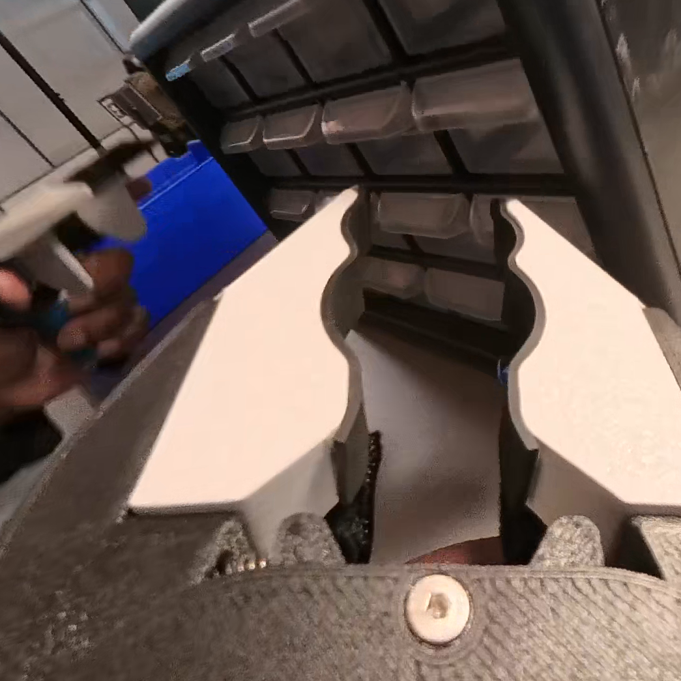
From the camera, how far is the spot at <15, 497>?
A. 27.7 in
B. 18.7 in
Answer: B.
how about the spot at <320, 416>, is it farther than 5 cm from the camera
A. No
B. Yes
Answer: B.
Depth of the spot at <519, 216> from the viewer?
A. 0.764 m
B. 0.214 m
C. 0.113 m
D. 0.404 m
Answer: C.
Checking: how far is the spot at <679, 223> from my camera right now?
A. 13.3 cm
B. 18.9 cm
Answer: A.
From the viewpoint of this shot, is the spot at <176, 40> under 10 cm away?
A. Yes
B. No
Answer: B.
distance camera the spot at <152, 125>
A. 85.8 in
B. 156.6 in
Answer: B.
